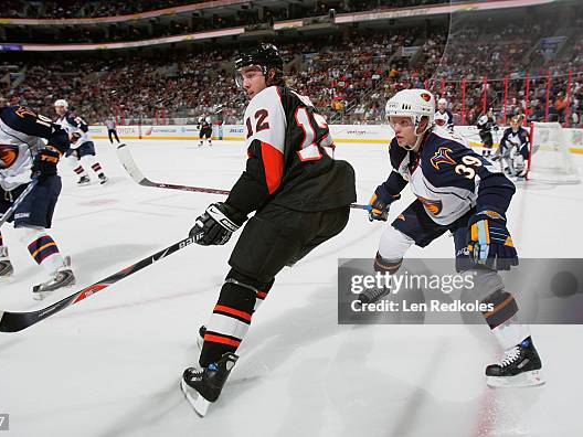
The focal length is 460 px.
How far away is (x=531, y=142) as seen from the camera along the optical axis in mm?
7799

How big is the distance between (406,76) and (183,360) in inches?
728

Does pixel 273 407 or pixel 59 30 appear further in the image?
pixel 59 30

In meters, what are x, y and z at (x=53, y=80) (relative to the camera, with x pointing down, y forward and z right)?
(-9.15, 29.77, -15.71)

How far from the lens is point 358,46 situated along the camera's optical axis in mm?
24326

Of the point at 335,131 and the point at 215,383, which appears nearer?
the point at 215,383

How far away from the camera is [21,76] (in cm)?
2924

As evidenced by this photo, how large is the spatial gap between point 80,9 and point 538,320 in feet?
119

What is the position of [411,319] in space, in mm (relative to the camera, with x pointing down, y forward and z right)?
(552, 2526, 654)

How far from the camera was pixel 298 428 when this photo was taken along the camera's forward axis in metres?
1.60

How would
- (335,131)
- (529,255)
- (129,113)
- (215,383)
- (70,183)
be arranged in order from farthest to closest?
(129,113)
(335,131)
(70,183)
(529,255)
(215,383)

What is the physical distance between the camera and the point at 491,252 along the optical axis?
175 centimetres

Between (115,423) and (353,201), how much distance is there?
1.20m

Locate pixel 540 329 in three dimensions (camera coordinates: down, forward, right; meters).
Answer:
(0.57, 2.38, 1.27)

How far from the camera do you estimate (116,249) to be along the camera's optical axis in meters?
3.82

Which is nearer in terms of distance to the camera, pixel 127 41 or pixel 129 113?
pixel 129 113

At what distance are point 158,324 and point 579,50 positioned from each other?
11172 mm

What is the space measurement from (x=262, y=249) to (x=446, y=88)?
41.1 ft

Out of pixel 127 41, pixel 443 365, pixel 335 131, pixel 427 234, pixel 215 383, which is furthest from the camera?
pixel 127 41

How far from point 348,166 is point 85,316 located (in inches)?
67.4

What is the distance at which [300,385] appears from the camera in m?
1.87

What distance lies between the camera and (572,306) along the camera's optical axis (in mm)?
2617

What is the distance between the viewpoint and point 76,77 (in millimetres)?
29878
